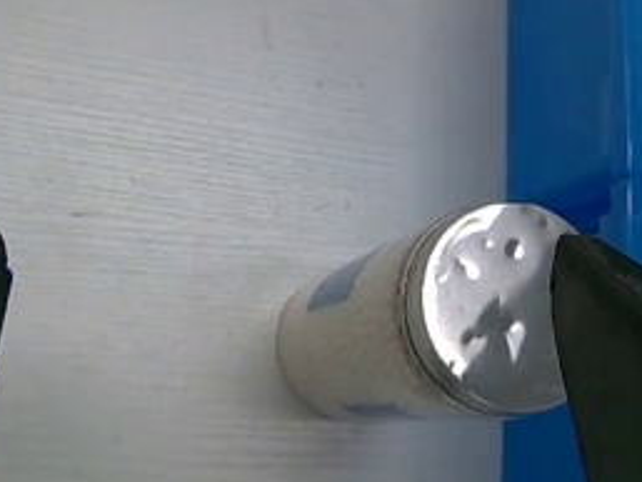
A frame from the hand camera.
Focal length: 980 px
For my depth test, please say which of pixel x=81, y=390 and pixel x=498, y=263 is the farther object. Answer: pixel x=81, y=390
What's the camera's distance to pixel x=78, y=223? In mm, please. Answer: 382
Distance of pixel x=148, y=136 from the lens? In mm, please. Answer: 395
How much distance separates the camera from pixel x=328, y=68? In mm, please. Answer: 423
